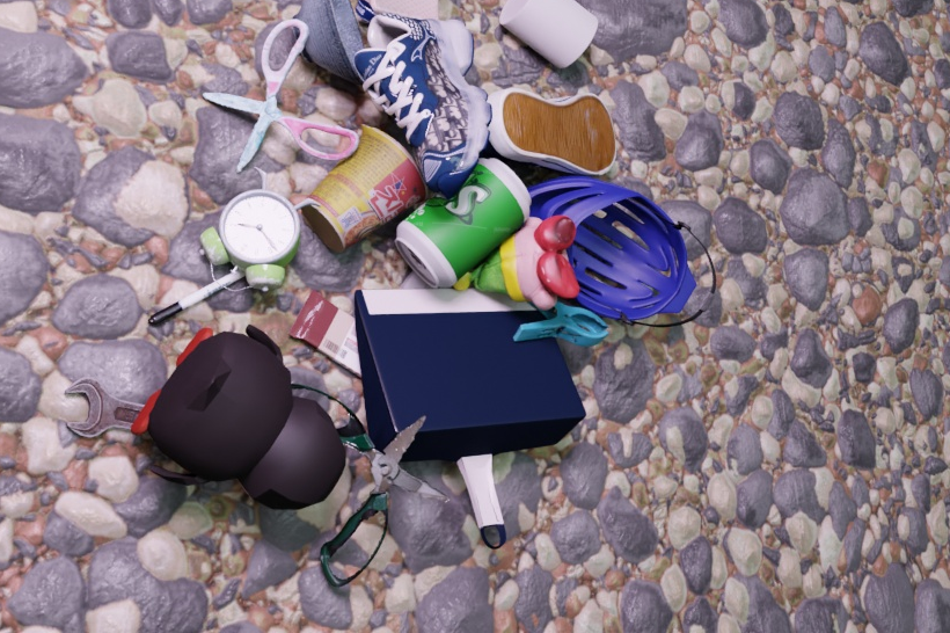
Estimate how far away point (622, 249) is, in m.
1.14
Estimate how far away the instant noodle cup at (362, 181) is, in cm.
113.6
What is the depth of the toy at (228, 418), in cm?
98.1
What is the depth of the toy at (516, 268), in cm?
117.4
